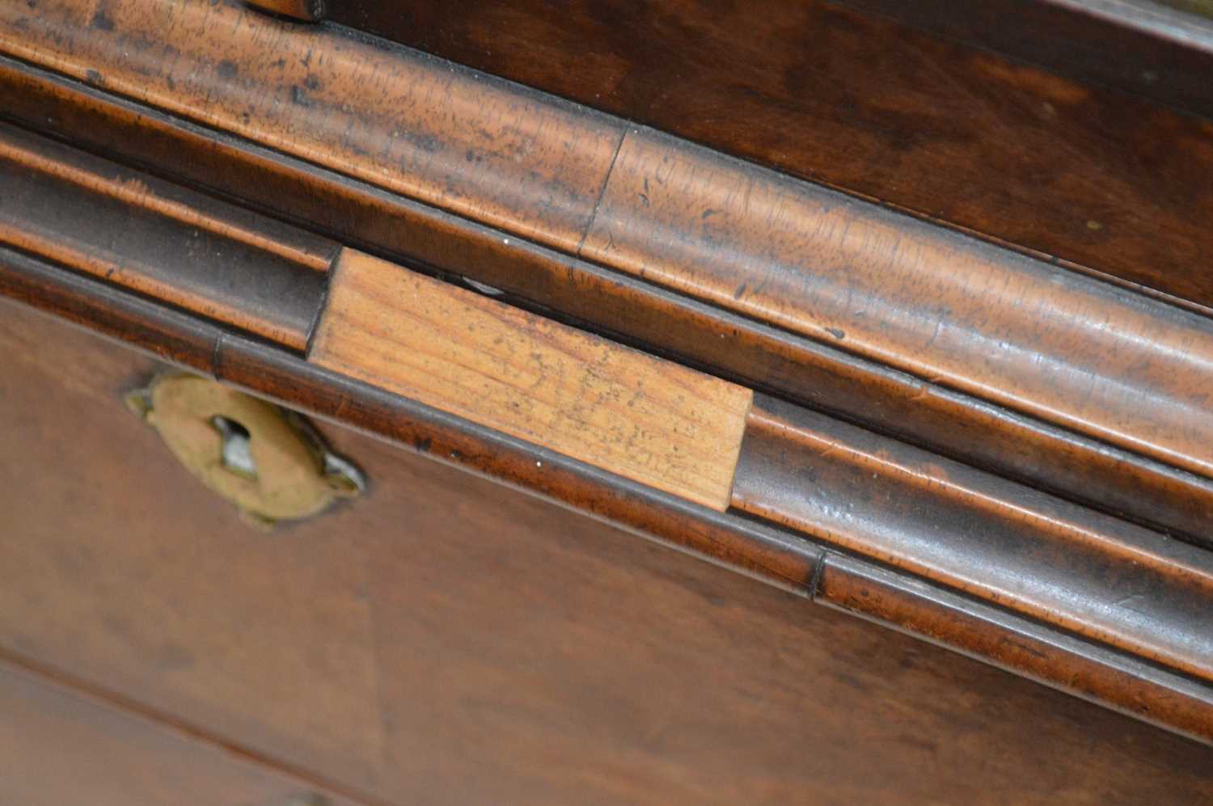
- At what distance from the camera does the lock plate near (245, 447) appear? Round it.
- 29 cm
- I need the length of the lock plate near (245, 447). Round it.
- 4 cm
